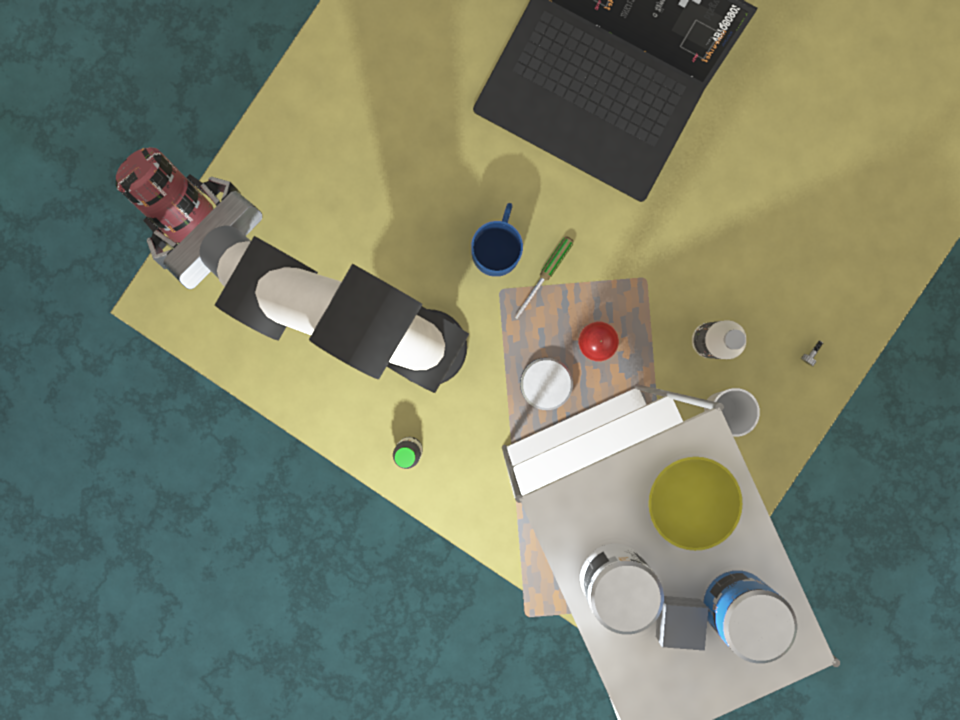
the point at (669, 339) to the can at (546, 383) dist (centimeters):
22
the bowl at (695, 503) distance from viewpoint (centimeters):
125
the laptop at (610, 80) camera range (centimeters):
188
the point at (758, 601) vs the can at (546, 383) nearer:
point at (758, 601)
